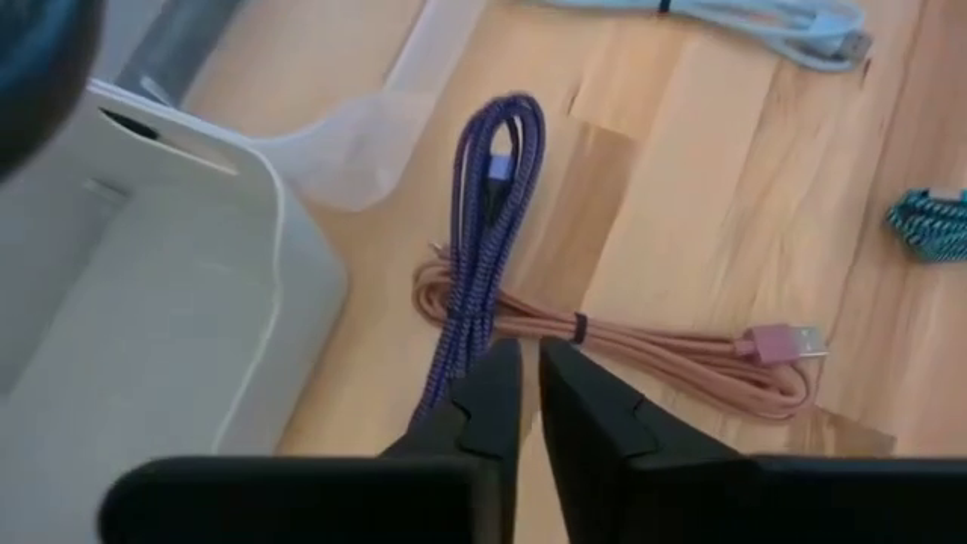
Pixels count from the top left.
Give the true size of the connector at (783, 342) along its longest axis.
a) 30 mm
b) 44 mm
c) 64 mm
a)
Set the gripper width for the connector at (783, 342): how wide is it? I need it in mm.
15 mm
